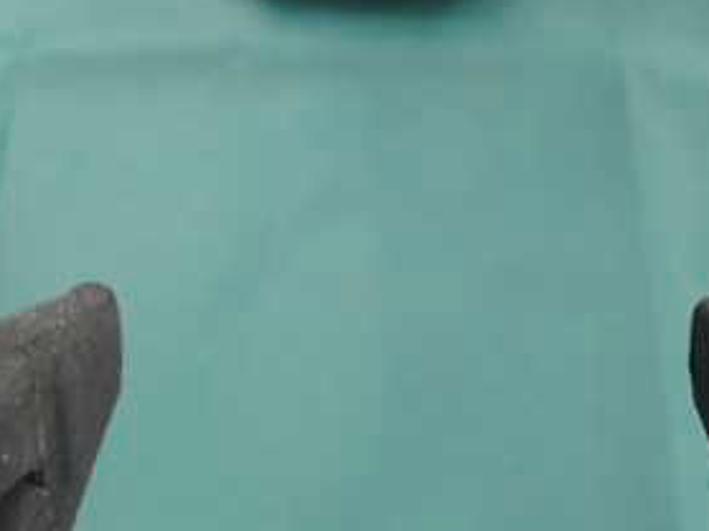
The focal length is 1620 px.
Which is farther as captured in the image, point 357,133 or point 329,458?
point 357,133

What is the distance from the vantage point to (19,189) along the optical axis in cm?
59.0

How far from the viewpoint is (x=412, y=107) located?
61.6 cm

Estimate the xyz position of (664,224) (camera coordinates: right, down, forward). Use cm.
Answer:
(11.1, -1.5, 57.6)

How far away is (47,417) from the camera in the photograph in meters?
0.141

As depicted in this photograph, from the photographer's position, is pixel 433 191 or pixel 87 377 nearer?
pixel 87 377

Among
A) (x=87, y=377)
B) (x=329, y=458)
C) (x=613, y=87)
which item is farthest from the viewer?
(x=613, y=87)

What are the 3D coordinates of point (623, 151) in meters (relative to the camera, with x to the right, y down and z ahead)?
(0.100, -0.043, 0.600)

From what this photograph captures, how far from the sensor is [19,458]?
0.438 ft

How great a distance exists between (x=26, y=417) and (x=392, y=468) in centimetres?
38.1

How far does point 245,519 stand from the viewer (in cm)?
49.9

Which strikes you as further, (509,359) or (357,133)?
(357,133)

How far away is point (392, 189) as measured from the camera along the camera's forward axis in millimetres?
589

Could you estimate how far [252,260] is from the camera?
1.862 feet

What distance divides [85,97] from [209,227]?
0.084m

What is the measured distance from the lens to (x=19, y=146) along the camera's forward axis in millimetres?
605

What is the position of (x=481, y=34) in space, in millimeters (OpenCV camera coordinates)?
(51, -92, 642)

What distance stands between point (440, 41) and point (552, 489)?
0.690 feet

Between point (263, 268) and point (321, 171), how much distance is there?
1.98 inches

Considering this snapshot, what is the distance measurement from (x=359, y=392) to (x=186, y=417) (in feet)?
0.186

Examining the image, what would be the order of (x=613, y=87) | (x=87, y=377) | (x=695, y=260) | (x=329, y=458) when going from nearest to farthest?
(x=87, y=377), (x=329, y=458), (x=695, y=260), (x=613, y=87)

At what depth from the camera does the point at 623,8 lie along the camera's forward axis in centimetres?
65.1
